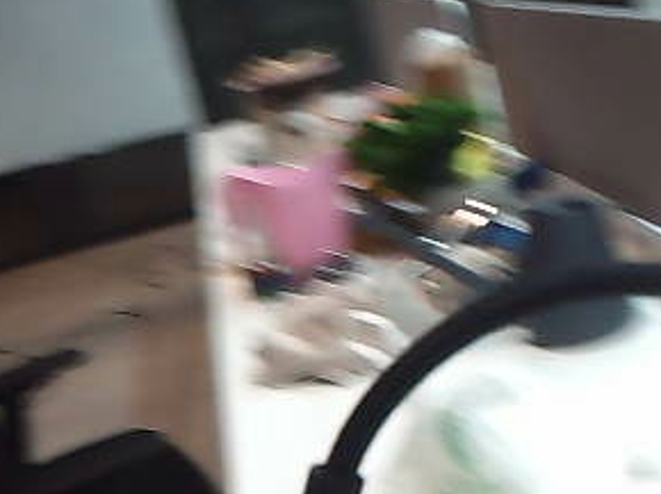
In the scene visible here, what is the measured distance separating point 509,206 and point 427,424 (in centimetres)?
83.2

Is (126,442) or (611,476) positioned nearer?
(611,476)

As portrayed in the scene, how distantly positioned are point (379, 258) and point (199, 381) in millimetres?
1799

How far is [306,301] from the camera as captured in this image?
143.3cm

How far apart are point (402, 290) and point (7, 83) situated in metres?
3.051

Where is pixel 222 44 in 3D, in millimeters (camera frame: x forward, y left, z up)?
(4245, 438, 824)

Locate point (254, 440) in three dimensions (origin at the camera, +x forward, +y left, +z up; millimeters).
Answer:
(1238, 91, -231)

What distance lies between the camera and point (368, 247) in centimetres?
170.6

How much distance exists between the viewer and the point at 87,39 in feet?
13.195

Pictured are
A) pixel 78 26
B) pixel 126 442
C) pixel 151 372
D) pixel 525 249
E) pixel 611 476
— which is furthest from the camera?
pixel 78 26

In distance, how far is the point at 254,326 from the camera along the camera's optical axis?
1.629 meters

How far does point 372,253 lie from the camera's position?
1687 mm

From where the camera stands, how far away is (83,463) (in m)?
1.751

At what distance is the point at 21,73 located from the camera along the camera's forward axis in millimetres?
4028

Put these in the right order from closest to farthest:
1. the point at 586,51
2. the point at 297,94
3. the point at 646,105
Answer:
the point at 646,105
the point at 586,51
the point at 297,94

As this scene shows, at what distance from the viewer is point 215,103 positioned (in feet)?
14.199

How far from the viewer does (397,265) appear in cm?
157.2

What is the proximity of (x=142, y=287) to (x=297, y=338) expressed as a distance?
3.119m

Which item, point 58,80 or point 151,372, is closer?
point 151,372

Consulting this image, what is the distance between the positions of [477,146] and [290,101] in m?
0.716

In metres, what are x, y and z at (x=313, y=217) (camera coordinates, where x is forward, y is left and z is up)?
(1.662, 0.027, 0.048)

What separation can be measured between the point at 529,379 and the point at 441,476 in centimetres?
32.3
